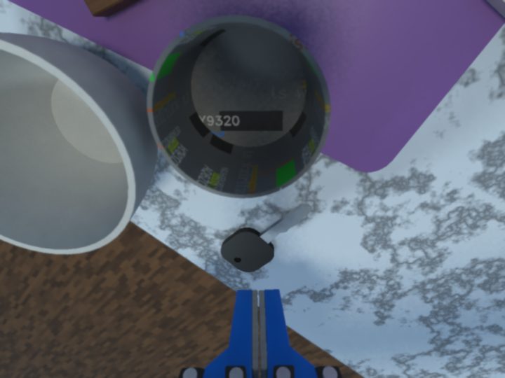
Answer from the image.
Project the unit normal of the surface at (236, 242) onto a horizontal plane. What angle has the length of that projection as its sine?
0°
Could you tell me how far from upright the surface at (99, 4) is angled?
90°
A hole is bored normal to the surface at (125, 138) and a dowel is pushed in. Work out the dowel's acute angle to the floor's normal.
90°
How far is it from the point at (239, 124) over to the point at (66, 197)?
3 inches
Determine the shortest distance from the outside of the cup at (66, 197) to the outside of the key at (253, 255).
2 inches
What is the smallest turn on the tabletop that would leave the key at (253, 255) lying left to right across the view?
45°
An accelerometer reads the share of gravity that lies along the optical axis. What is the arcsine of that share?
59°
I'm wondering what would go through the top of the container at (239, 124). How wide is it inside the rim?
2 inches
